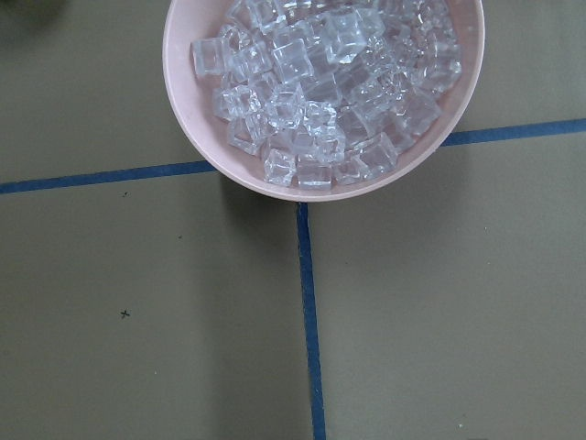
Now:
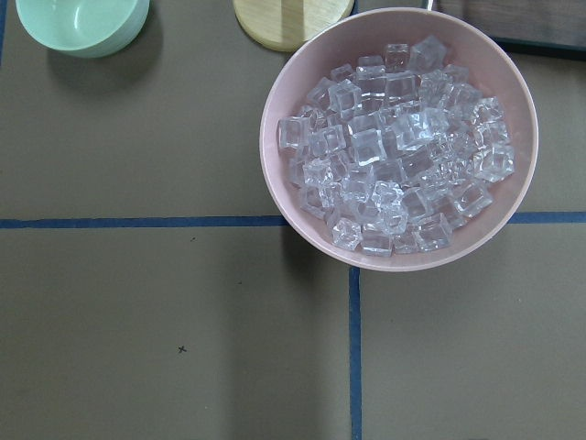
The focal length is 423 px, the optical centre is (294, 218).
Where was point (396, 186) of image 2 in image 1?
[330, 106]
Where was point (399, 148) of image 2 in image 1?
[329, 60]
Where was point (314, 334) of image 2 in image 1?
[264, 284]
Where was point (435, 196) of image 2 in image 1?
[375, 114]
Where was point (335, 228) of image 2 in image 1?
[266, 162]
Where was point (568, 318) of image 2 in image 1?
[540, 243]
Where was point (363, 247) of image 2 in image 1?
[299, 182]
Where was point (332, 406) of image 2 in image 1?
[289, 360]
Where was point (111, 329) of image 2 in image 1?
[48, 299]
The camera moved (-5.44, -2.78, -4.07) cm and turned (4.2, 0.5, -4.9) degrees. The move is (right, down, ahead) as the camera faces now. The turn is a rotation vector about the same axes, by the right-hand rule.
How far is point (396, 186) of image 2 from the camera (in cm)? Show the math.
Same point in image 1: (330, 106)
Lens distortion: small
Without the rotation = (330, 106) rotated by (-4.2, -0.5, 4.9) degrees = (334, 142)
Disparity in x = 334 - 396 = -62 px
Pixels from centre = 334 - 294 = 40 px
Depth = (focal length × move right - pixels from centre × move ahead) / disparity = (423 × (-5.44) - 40 × (-4.07)) / (-62) = (-2301.12 - (-162.8)) / (-62) = -2138.32 / (-62) = 34.5 cm
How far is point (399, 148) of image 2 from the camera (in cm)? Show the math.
Same point in image 1: (329, 60)
Lens distortion: small
Without the rotation = (329, 60) rotated by (-4.2, -0.5, 4.9) degrees = (336, 98)
Disparity in x = 336 - 399 = -63 px
Pixels from centre = 336 - 294 = 42 px
Depth = (focal length × move right - pixels from centre × move ahead) / disparity = (423 × (-5.44) - 42 × (-4.07)) / (-63) = (-2301.12 - (-170.94)) / (-63) = -2130.18 / (-63) = 33.8 cm
